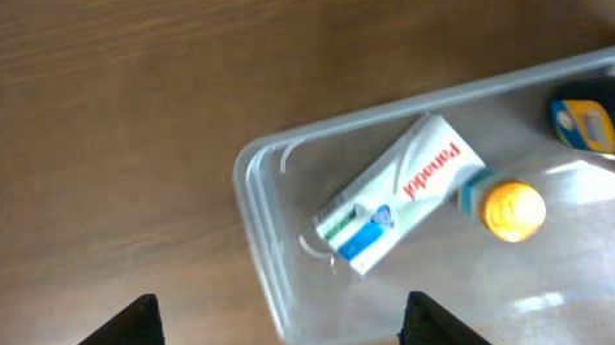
lateral correction for the container near [614, 245]	right
the container near [614, 245] camera depth	0.34m
